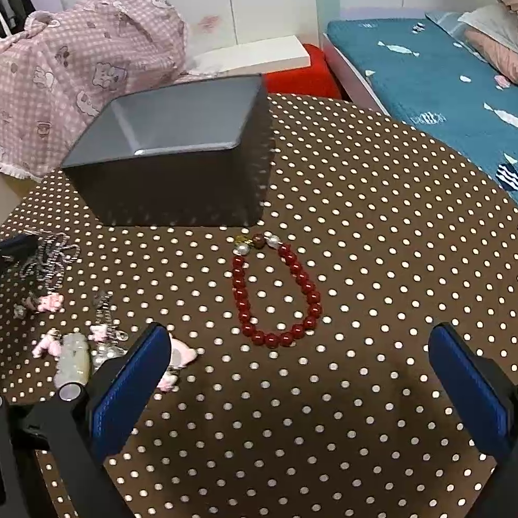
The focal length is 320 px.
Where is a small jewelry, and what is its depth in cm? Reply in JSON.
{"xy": [258, 241], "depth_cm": 20.6}
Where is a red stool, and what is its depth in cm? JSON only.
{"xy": [313, 79], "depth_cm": 112.1}
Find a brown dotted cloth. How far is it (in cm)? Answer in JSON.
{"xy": [330, 451], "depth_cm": 13.1}
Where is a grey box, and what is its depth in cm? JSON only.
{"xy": [183, 154], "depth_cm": 16.7}
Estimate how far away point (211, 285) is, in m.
0.20
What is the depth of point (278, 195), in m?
0.23
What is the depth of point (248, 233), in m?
0.21
